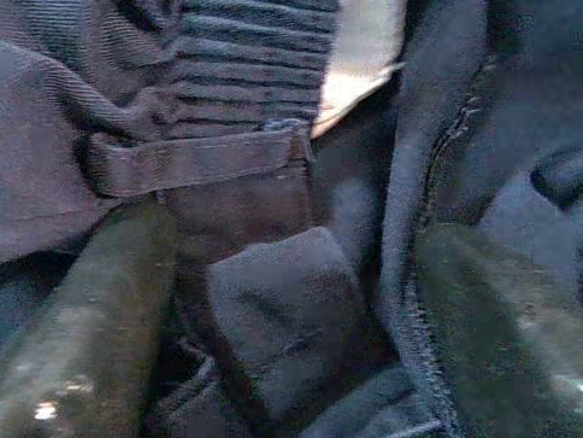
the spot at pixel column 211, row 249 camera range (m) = 0.10
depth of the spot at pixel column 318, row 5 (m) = 0.09
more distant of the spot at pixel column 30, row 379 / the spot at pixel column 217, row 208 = spot at pixel column 217, row 208
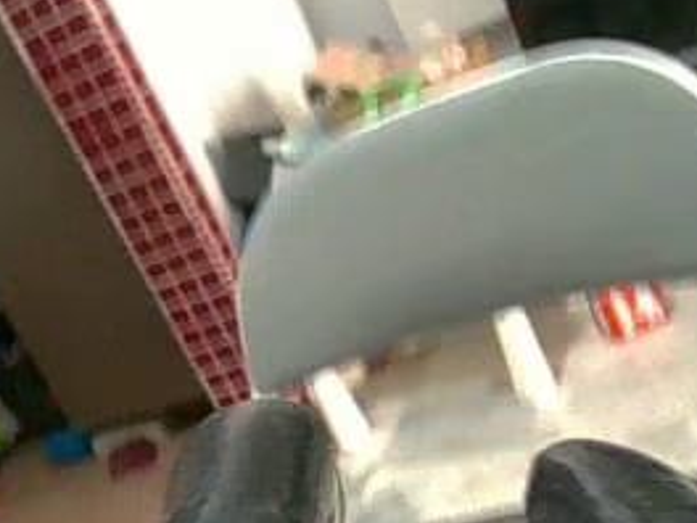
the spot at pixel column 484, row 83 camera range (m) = 0.81
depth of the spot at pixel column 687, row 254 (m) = 0.76
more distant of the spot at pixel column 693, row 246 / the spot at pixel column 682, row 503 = spot at pixel column 693, row 246
